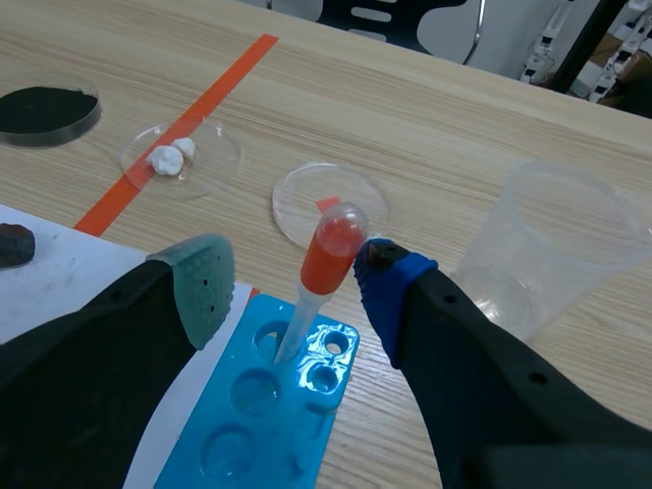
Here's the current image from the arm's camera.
Query: For the dropper located at x=324, y=255 and the blue test tube rack located at x=255, y=408, whose distance to the camera is larger?
Result: the blue test tube rack
Query: I'm checking: the spot at x=90, y=319 further than 1 in from the camera? (yes/no)
Result: yes
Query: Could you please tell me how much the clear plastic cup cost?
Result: I'm sorry, but the cup's price can't be told from the photo.
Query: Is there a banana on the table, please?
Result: No, there is no banana on the table.
Query: How far apart, point to point, are the spot at x=305, y=395 and the dropper located at x=324, y=255?
Result: approximately 3.2 in
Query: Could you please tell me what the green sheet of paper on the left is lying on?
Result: The paper is white, and it's on the table.
